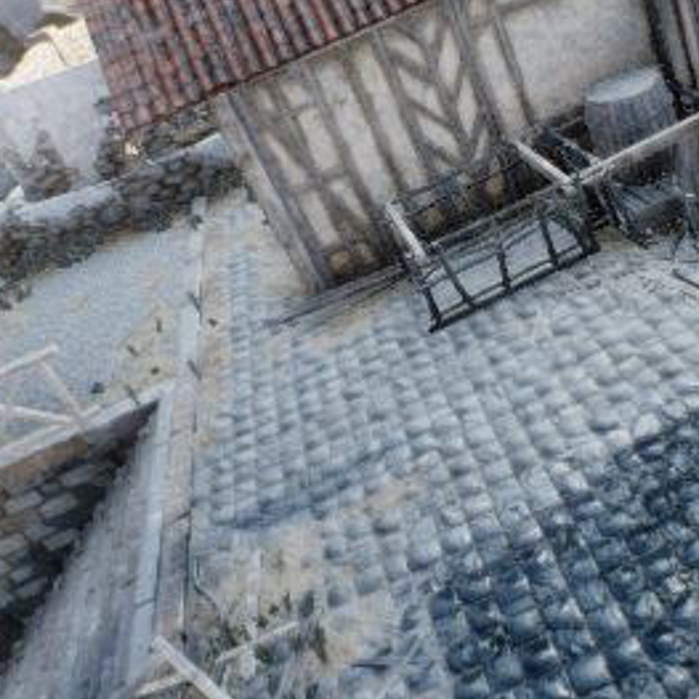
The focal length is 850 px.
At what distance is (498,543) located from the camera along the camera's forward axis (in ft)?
21.7

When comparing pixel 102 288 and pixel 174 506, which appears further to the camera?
pixel 102 288

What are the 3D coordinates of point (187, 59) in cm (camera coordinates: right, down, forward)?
(-179, -329, 943)

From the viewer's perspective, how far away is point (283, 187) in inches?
396

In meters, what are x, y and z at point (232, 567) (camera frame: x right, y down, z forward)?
(-0.97, 1.82, 7.73)

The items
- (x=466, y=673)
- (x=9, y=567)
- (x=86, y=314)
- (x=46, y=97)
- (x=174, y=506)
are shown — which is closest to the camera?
(x=466, y=673)

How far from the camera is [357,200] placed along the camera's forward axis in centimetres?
1031

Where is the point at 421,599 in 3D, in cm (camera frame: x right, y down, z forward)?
(56, 181, 654)

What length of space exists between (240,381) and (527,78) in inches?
195

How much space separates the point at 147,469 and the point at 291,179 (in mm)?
3650

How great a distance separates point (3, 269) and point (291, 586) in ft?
37.4

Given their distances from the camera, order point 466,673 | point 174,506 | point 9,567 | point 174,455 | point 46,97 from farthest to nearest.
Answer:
point 46,97
point 9,567
point 174,455
point 174,506
point 466,673

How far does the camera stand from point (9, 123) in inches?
628

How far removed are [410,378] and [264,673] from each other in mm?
3208

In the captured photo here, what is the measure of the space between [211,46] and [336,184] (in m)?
2.12

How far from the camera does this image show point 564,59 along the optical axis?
971 cm

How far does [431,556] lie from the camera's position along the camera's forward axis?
6.81 meters

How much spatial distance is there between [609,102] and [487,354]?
10.6 feet

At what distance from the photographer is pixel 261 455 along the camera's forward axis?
29.0ft

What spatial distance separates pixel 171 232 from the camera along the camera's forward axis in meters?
15.3

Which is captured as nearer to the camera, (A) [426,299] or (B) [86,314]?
(A) [426,299]

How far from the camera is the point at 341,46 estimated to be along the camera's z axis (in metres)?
9.30

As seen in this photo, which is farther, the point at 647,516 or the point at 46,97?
the point at 46,97
